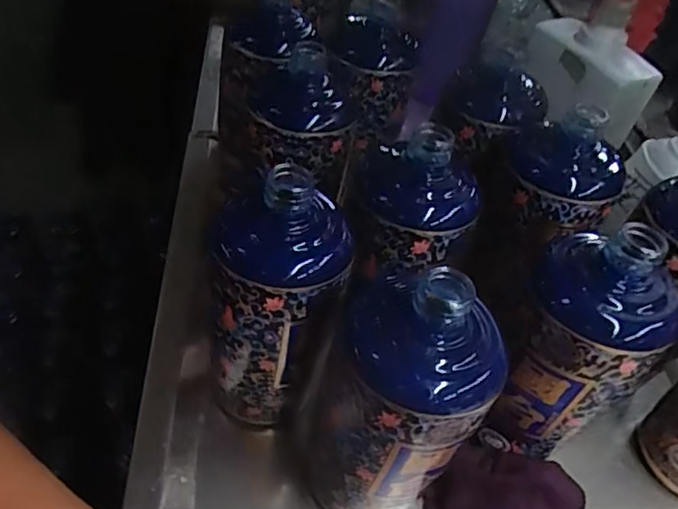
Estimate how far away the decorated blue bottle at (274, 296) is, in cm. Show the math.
Endpoints: (325, 195), (223, 411)
Real size ≈ 14.7 cm
Size in pixels = √((325 - 223)² + (411 - 195)²) = 239 px
Focal length ≈ 580 px
Distance = focal length · real size / size in pixels = 580 · 14.7 / 239 = 35.7 cm
